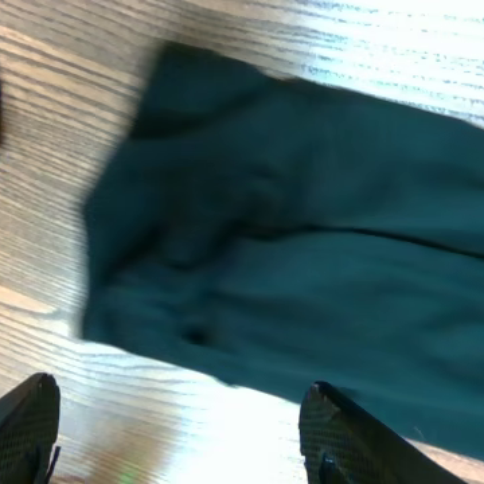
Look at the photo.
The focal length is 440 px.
Query: Is the horizontal gap from the black cloth at pixel column 344, row 242 to the right edge bigger than half the image width?
Result: no
Query: If this photo were rotated 180 degrees, would the black cloth at pixel column 344, row 242 end up right of centre?
Result: no
